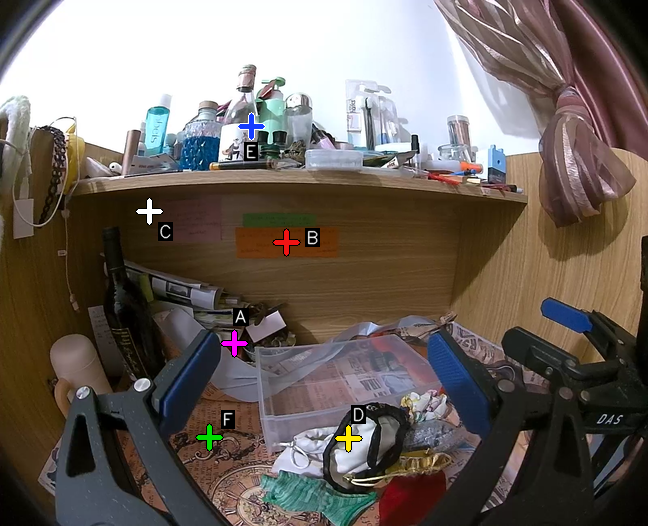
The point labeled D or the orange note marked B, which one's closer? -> point labeled D
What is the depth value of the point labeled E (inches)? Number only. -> 10.9
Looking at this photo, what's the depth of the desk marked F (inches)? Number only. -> 9.9
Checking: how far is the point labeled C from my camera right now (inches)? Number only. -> 16.5
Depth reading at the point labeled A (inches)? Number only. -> 16.1
